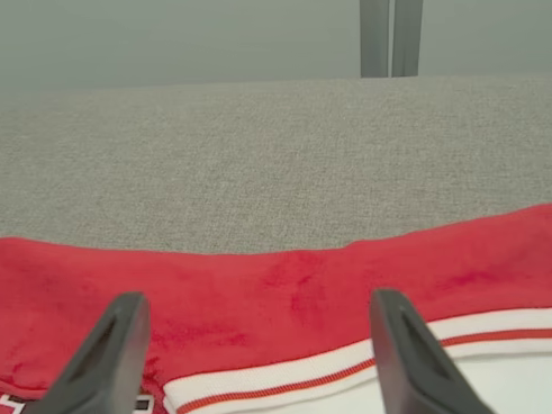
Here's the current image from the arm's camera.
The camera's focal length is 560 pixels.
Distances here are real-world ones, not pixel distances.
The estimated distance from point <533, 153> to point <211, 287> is twenty centimetres.
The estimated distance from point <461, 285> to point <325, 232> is eight centimetres.
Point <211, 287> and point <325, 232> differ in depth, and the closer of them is point <211, 287>.
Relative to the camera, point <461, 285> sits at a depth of twenty-two centimetres.
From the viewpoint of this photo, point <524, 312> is twenty centimetres away.
